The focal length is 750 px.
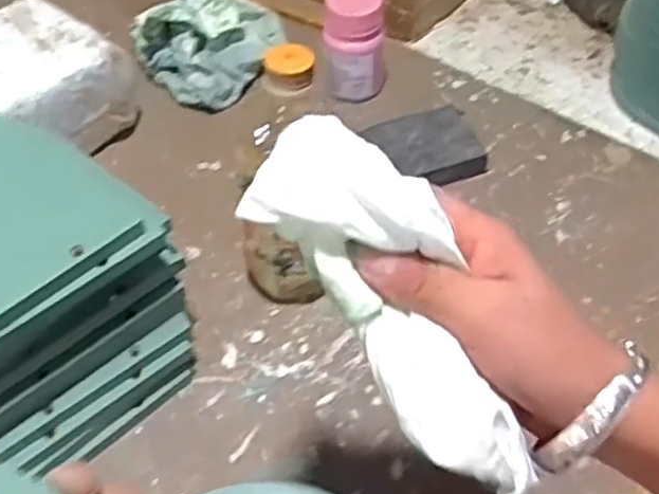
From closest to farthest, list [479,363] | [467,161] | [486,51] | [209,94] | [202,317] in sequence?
[479,363] < [202,317] < [467,161] < [209,94] < [486,51]

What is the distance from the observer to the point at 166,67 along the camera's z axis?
2.433ft

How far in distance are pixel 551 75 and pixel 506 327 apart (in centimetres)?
58.3

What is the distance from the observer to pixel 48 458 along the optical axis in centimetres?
47.7

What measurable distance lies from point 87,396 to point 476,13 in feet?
2.039

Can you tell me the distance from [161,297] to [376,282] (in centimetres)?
23.8

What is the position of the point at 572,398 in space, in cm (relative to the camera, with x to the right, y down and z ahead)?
(9.4, 5.9, 28.9)

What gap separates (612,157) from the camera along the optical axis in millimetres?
690

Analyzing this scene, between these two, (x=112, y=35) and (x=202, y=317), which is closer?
(x=202, y=317)

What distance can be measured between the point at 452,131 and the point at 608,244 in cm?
16.8

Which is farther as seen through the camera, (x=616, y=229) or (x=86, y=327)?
(x=616, y=229)

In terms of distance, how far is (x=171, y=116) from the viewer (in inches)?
28.43

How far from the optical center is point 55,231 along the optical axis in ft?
1.433

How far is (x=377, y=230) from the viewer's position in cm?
28.6

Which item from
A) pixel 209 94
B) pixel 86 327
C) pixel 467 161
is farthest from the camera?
pixel 209 94

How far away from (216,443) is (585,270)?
32.3 centimetres

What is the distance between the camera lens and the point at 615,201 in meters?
0.640

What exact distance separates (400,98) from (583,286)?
10.43 inches

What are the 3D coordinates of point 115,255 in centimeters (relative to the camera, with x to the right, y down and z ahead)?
(-12.7, 0.5, 44.7)

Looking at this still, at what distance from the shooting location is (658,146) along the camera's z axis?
73.1cm

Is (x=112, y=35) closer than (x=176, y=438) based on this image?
No

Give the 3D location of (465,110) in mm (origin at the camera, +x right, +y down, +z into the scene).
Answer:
(133, -133, 734)

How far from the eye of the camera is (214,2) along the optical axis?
0.744m
